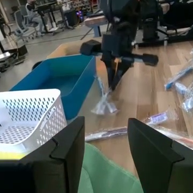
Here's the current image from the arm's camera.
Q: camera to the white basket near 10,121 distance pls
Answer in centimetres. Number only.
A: 41.9
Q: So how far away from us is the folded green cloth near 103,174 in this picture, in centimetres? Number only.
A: 26.1
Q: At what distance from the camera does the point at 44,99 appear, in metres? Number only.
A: 0.363
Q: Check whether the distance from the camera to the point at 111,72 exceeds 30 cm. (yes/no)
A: Yes
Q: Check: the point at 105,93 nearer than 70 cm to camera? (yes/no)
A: Yes
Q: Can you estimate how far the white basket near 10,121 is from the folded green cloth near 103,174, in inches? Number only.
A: 11.0
